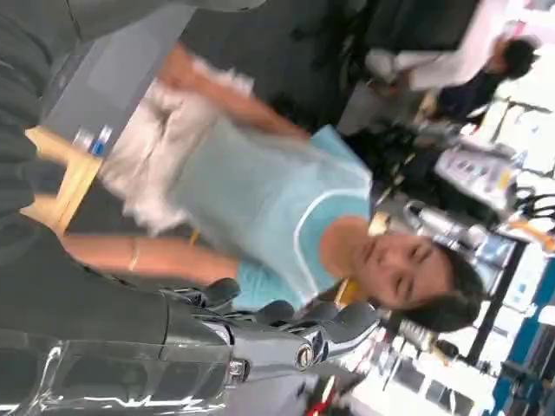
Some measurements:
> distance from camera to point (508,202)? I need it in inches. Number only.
67.1
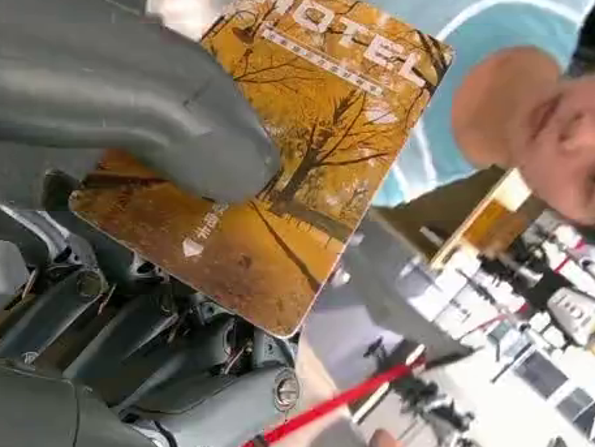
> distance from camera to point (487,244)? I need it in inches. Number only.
93.1
